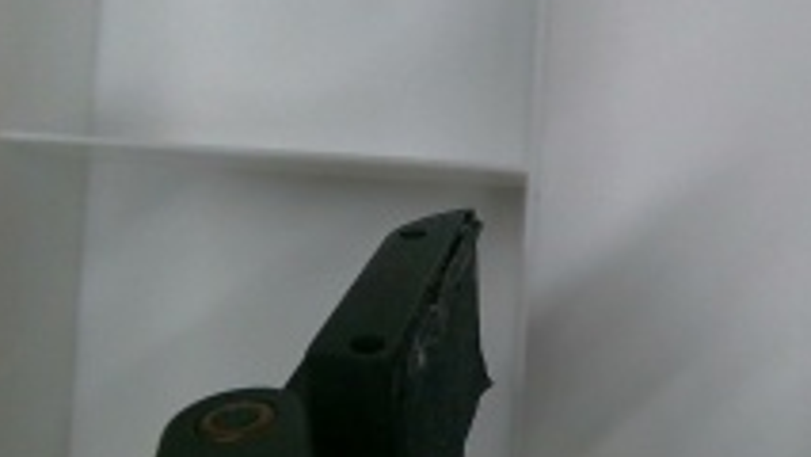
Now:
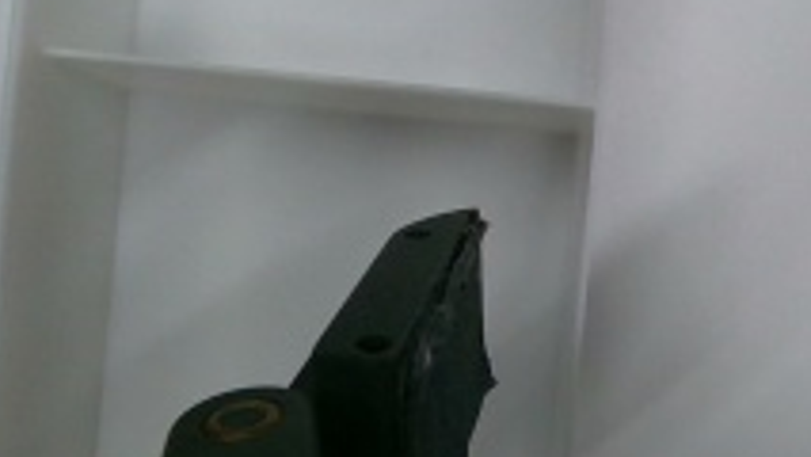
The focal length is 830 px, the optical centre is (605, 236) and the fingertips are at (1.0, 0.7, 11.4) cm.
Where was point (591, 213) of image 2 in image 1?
[533, 259]
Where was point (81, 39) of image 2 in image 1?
[35, 120]
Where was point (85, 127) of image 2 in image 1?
[44, 198]
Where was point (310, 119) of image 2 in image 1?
[262, 182]
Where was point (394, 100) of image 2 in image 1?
[339, 164]
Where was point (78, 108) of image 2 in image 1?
[35, 181]
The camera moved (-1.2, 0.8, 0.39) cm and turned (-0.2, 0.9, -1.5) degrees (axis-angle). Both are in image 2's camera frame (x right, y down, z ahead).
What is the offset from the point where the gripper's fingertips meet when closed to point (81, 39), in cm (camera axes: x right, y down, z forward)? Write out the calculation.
Match in image 1: (35, 120)
Lens distortion: small
Corrected for the turn = (35, 120) rotated by (0.2, -0.9, 1.5) degrees = (19, 101)
Disparity in x = 19 - 81 = -62 px
Pixels from centre = 19 - 605 = -586 px
Depth = (focal length * move right - pixels from centre * move ahead) / disparity = (830 * (-1.2) - (-586) * 0.39) / (-62) = (-996 - (-228.54)) / (-62) = -767.46 / (-62) = 12.4 cm
Right of the camera = (x - centre x) * depth / focal length = (81 - 605) * 12.4 / 830 = -7.8 cm
Down from the camera = (y - centre y) * depth / focal length = (39 - 236) * 12.4 / 830 = -2.9 cm
From the fingertips = (right, down, depth) - fingertips = (-7.8, -2.9, 12.4) - (1.0, 0.7, 11.4) = (-8.8, -3.6, 1.0) cm
Between the fingers? no
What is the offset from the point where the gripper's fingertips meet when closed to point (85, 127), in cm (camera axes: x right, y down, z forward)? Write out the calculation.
Match in image 1: (44, 198)
Lens distortion: small
Corrected for the turn = (44, 198) rotated by (0.2, -0.9, 1.5) degrees = (26, 180)
Disparity in x = 26 - 85 = -59 px
Pixels from centre = 26 - 605 = -579 px
Depth = (focal length * move right - pixels from centre * move ahead) / disparity = (830 * (-1.2) - (-579) * 0.39) / (-59) = (-996 - (-225.81)) / (-59) = -770.19 / (-59) = 13.1 cm
Right of the camera = (x - centre x) * depth / focal length = (85 - 605) * 13.1 / 830 = -8.2 cm
Down from the camera = (y - centre y) * depth / focal length = (127 - 236) * 13.1 / 830 = -1.7 cm
From the fingertips = (right, down, depth) - fingertips = (-8.2, -1.7, 13.1) - (1.0, 0.7, 11.4) = (-9.2, -2.4, 1.7) cm
Between the fingers? no
